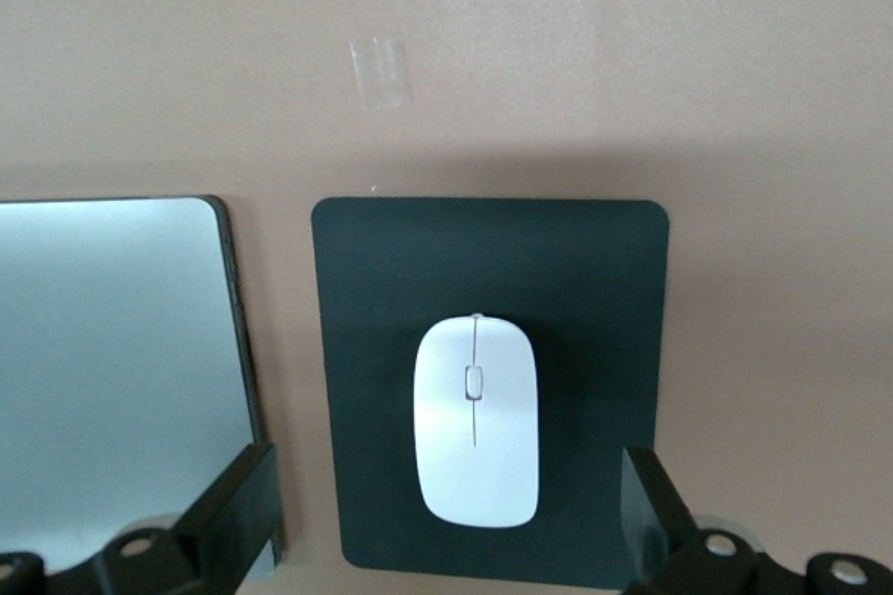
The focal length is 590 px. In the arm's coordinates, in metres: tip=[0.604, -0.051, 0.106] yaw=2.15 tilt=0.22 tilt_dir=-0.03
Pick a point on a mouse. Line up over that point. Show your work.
Mouse: pixel (476, 422)
Going straight down, the gripper lands at: (497, 306)
Gap right in the image ≈ -0.007 m
Gap up in the image ≈ -0.048 m
Image right, in the arm's axes = (cos(yaw), sin(yaw)) = (cos(2.15), sin(2.15)) = (-0.547, 0.837)
Image up, in the arm's axes = (-sin(yaw), cos(yaw)) = (-0.837, -0.547)
Move = gap right × image right + gap up × image up = -0.007 × (-0.547, 0.837) + (-0.048) × (-0.837, -0.547) = (0.044, 0.020) m
Goal = tip + move = (0.604, -0.051) + (0.044, 0.020) = (0.648, -0.031) m
Distance to move = √(0.044² + 0.020²) = 0.048 m
Lined up before the move (within 0.02 m)? 0.048 ≥ 0.02, so no
